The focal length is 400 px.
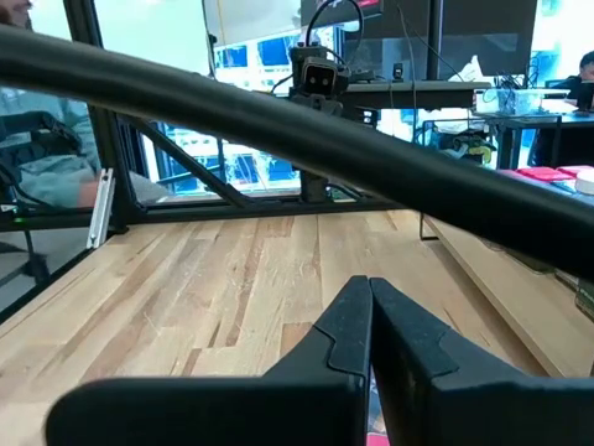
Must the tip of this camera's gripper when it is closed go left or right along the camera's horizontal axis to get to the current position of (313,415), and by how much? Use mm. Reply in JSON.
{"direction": "left", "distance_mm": 19}

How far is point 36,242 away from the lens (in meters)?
0.736

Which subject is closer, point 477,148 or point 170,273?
point 170,273

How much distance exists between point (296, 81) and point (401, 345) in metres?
0.593

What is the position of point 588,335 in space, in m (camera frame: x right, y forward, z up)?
(0.228, 0.292, -0.088)

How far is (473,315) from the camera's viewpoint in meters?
0.407

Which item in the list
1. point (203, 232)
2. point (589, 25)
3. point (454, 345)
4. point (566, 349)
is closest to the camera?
point (454, 345)

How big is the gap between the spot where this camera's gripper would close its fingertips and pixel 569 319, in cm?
29.8

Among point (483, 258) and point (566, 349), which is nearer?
point (566, 349)

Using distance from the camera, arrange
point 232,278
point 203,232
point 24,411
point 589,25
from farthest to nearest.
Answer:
point 589,25 > point 203,232 > point 232,278 > point 24,411

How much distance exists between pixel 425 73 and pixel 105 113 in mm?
1278

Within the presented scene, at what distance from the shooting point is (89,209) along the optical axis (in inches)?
31.80

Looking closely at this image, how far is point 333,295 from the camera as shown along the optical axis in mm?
472

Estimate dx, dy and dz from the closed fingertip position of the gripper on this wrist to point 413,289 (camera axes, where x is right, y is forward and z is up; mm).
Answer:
(121, 363, -61)

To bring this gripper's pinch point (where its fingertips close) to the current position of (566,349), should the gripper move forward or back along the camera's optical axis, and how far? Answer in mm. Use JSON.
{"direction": "forward", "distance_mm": 172}

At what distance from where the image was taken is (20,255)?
0.672 metres

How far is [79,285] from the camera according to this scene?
0.556m

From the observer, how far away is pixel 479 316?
0.404 meters

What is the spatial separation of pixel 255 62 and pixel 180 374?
2.851 m

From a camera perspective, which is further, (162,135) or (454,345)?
(162,135)

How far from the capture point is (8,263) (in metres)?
0.647

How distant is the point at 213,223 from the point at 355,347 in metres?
0.710

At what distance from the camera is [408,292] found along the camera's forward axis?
46.2cm

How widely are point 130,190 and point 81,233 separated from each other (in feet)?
0.390

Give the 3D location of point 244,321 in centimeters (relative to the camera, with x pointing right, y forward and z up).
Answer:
(-5.6, 43.8, -10.6)

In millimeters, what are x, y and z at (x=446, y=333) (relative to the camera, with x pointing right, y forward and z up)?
(27, 69, -20)

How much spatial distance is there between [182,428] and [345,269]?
508 mm
